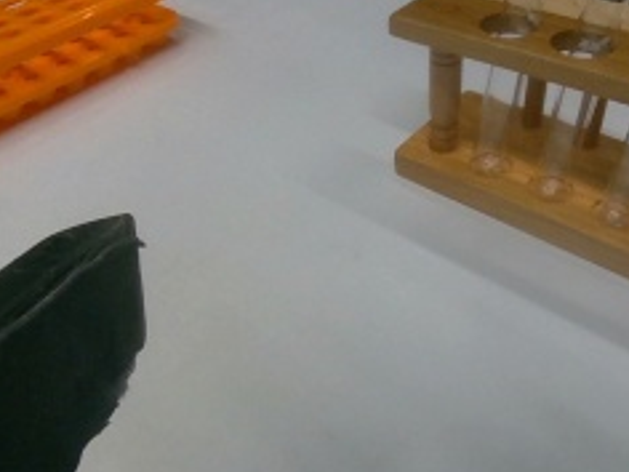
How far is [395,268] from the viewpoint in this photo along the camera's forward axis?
247mm

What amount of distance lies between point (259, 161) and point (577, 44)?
171 mm

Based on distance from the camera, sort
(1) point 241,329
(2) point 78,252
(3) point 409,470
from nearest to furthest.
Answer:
(2) point 78,252
(3) point 409,470
(1) point 241,329

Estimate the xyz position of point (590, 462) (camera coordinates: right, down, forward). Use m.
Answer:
(0.087, 0.072, 0.179)

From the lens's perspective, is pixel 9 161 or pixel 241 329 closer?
pixel 241 329

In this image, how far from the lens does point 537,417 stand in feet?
0.63

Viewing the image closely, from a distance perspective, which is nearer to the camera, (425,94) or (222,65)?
(425,94)

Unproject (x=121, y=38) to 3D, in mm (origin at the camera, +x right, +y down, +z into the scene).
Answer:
(-130, -135, 399)

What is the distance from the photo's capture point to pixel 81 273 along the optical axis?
72 mm

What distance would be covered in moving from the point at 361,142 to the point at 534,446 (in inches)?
7.10

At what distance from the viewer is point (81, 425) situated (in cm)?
7.4

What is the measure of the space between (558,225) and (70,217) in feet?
0.77

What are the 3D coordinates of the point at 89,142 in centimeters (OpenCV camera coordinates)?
(-13.1, -5.5, 34.8)

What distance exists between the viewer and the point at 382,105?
1.100 feet

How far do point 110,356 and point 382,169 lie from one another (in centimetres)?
23.0

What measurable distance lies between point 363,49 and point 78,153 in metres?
0.19

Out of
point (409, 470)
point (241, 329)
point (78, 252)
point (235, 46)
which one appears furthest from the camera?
point (235, 46)

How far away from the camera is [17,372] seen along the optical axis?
2.48 inches

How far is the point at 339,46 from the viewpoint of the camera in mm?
392

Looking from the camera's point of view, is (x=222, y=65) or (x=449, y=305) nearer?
(x=449, y=305)

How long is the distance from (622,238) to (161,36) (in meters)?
0.33

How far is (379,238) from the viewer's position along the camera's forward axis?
0.857 ft

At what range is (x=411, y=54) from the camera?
372mm
